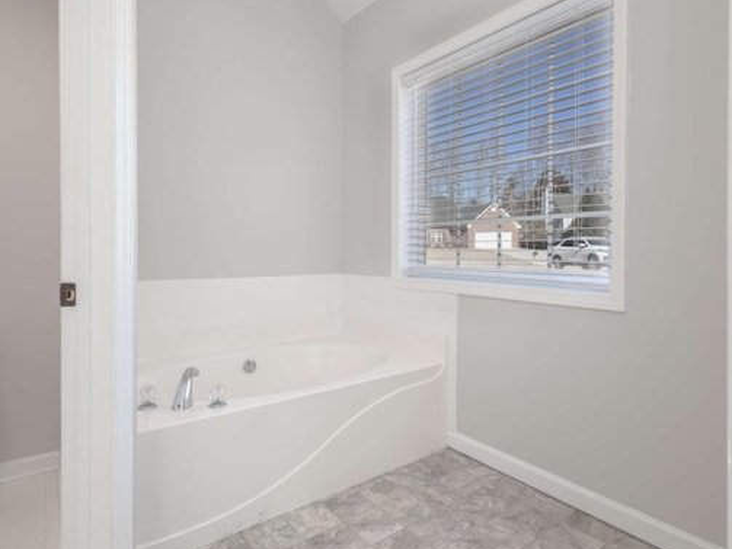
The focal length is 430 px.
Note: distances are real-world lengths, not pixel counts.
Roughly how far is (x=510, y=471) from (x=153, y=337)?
6.32 feet

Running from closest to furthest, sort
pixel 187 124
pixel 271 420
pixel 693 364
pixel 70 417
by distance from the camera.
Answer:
pixel 70 417 < pixel 693 364 < pixel 271 420 < pixel 187 124

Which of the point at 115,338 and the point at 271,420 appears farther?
the point at 271,420

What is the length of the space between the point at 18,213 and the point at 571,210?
8.24 ft

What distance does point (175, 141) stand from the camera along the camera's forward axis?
2360mm

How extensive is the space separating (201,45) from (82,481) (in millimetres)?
2224

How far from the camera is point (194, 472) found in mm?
1544

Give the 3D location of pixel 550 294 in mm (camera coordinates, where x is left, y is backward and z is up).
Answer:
(-789, -1839, -87)

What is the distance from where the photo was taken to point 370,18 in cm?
280

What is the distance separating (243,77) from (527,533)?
2692mm

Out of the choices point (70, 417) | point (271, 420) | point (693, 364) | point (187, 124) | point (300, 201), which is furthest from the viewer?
point (300, 201)

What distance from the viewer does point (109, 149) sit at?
3.84ft

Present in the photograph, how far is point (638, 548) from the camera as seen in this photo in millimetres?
1540

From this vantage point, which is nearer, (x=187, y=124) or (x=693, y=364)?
(x=693, y=364)

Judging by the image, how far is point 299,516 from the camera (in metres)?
1.72

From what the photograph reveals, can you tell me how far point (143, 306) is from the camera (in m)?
2.31

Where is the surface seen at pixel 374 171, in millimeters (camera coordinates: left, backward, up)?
(-57, -2789, 665)

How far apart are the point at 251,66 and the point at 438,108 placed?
1.15 m

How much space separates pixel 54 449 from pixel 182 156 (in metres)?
1.62

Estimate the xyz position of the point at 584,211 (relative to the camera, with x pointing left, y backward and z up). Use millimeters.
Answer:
(-910, -1792, 261)

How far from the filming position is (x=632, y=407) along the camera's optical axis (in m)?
1.61

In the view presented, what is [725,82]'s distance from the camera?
1.36 metres

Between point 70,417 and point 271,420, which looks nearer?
point 70,417
